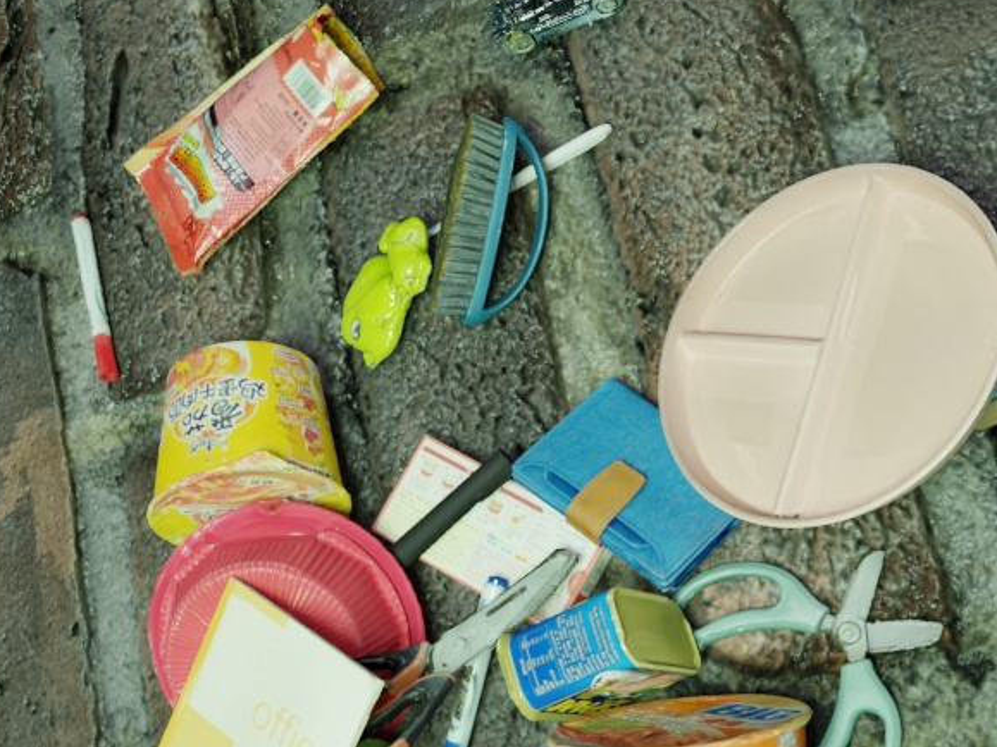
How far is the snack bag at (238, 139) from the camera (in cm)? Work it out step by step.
Edge pixels: (156, 220), (364, 50)
Actual size across the view ~ 20.3 cm
Size in the image = sqrt((364 - 156)**2 + (220 - 50)**2) = 269 px
Focal length ~ 1580 px
Distance = focal length * actual size / size in the image = 1580 * 20.3 / 269 = 119.2 cm
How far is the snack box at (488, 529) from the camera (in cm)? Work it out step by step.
Edge pixels: (397, 481), (589, 592)
Actual size across the view ~ 14.9 cm
Size in the image = sqrt((589 - 397)**2 + (592 - 481)**2) = 222 px
Distance = focal length * actual size / size in the image = 1580 * 14.9 / 222 = 106.0 cm
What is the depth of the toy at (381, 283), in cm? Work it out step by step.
Edge pixels: (421, 218), (356, 349)
Actual size across the view ~ 10.3 cm
Size in the image = sqrt((421 - 356)**2 + (349 - 218)**2) = 146 px
Distance = focal length * actual size / size in the image = 1580 * 10.3 / 146 = 111.5 cm
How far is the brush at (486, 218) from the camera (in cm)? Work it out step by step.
Edge pixels: (512, 118), (474, 326)
Actual size across the view ~ 14.6 cm
Size in the image = sqrt((512 - 474)**2 + (326 - 118)**2) = 211 px
Distance = focal length * actual size / size in the image = 1580 * 14.6 / 211 = 109.3 cm
